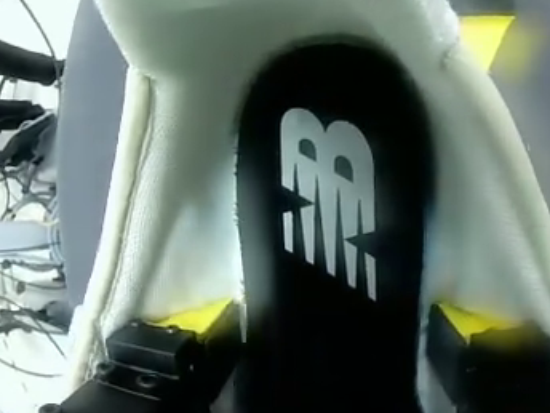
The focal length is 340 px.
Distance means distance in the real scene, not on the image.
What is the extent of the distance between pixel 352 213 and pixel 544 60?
0.111 meters

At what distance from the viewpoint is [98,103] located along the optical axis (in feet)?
0.616

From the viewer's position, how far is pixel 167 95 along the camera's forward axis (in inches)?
3.53

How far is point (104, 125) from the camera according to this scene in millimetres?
184

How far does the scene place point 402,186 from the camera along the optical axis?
90mm

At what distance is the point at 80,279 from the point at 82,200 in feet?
0.169

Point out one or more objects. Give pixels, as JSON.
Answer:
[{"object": "black insole", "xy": [336, 256]}]

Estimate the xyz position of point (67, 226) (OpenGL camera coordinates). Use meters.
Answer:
(-0.143, -0.016, -0.200)

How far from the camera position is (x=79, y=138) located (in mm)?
195

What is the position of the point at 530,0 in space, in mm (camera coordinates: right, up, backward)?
(112, 93, -98)

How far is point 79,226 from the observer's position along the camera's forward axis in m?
0.195

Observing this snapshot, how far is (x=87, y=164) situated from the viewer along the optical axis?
191 mm

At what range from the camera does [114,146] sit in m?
0.180
